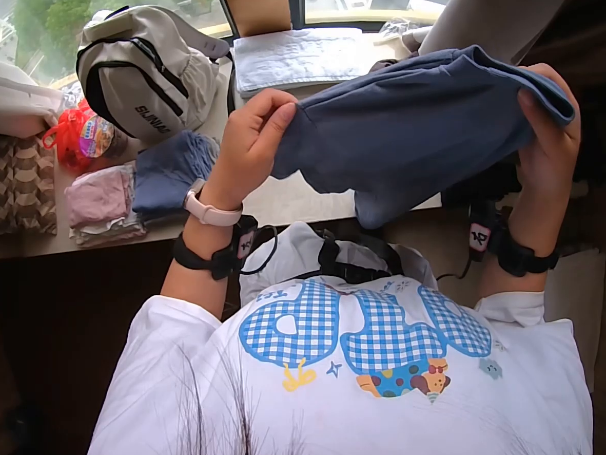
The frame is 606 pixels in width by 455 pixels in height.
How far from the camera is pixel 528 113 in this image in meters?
0.167

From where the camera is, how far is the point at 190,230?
30.4 centimetres

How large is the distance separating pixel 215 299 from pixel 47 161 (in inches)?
40.40

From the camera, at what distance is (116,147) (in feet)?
2.699

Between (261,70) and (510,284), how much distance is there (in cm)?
79.8

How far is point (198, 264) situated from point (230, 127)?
0.468 feet

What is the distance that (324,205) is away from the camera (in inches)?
34.40

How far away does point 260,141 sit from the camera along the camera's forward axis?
26.5 centimetres

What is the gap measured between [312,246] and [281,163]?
0.132 m

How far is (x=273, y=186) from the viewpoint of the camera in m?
0.853

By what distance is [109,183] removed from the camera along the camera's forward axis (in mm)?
787

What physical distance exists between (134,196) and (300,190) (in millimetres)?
476

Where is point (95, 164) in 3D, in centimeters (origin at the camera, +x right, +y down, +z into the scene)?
(-66.4, -20.1, 83.5)

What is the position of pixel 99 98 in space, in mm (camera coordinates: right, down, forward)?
(-527, -333, 640)

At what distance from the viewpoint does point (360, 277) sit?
395mm

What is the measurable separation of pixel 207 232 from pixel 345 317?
6.10 inches

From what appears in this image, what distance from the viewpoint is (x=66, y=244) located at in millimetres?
866

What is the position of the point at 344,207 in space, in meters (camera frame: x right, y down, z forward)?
(0.112, -0.055, 0.858)
